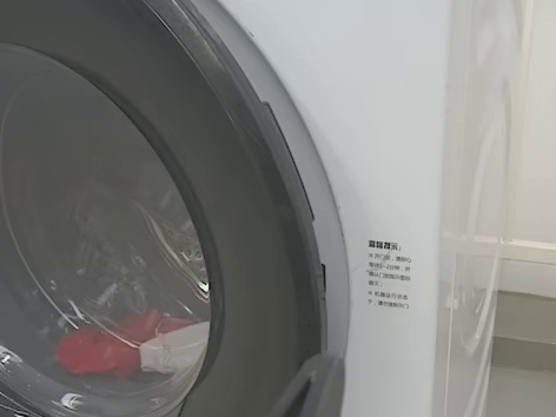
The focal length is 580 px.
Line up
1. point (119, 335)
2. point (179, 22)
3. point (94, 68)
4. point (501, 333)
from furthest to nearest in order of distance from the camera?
point (501, 333), point (119, 335), point (94, 68), point (179, 22)

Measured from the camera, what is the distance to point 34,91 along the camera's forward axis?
53.4 centimetres

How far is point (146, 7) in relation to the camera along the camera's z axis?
1.135ft

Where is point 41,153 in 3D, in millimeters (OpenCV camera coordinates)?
(-196, -45, 566)

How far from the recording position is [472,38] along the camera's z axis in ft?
1.162

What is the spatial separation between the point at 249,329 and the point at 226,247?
2.18 inches

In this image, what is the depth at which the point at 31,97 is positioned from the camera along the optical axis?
0.538 meters

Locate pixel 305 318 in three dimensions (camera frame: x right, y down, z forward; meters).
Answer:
(0.016, 0.066, 0.354)

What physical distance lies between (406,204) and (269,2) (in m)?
0.142

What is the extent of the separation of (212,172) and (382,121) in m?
0.105

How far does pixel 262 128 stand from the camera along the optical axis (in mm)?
338

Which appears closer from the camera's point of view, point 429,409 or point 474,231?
point 429,409

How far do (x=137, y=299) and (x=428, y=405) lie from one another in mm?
317

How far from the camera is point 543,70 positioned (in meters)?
1.060

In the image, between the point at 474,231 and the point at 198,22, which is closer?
the point at 198,22

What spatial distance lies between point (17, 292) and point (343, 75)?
0.422 metres

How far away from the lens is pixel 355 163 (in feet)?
1.186

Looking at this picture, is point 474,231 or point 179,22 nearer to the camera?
point 179,22

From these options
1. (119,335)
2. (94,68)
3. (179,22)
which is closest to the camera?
(179,22)

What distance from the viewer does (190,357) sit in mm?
553

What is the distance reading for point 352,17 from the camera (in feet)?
1.119

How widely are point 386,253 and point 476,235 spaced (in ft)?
0.461

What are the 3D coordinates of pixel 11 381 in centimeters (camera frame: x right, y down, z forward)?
(-23.1, 15.4, 56.6)
